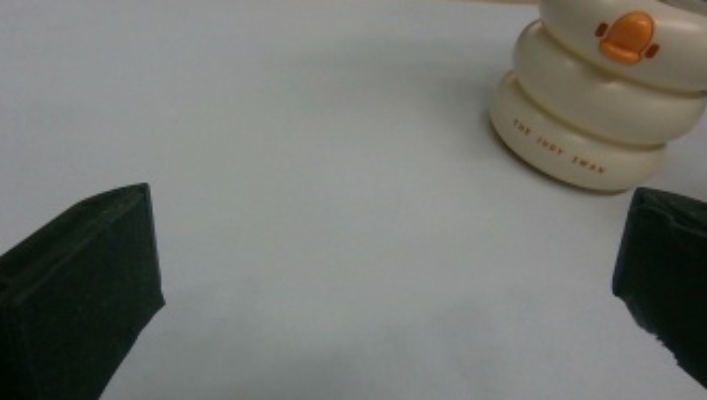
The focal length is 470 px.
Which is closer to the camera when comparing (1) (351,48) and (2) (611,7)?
(2) (611,7)

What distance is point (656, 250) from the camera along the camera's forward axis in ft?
0.255

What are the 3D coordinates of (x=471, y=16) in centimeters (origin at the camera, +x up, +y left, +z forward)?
(17.3, -11.1, 43.6)

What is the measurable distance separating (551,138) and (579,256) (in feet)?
0.207

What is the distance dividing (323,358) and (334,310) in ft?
0.062

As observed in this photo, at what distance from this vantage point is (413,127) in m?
0.272

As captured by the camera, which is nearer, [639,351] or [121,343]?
[121,343]

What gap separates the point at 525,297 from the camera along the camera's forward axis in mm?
196

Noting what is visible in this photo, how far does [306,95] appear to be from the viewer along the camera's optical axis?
0.886ft

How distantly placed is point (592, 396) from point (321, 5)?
32.8 centimetres

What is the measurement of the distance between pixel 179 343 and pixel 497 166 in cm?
18.8

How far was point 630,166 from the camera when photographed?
0.245 metres

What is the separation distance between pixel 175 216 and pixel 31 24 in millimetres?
175

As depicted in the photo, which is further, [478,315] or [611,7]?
[611,7]

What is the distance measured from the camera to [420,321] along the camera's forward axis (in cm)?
17.6

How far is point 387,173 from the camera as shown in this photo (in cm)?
23.5

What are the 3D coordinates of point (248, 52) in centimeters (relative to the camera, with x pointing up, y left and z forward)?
(9.4, 6.7, 29.2)

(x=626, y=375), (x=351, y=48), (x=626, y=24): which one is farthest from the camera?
(x=351, y=48)

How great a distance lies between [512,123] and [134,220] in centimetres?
22.8

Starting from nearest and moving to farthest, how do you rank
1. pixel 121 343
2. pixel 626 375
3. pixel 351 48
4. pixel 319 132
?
pixel 121 343 < pixel 626 375 < pixel 319 132 < pixel 351 48

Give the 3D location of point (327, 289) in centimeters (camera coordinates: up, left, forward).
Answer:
(-3.3, 1.0, 17.6)

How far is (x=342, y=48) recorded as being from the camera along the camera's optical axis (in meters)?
0.325

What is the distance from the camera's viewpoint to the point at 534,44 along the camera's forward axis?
0.808 ft
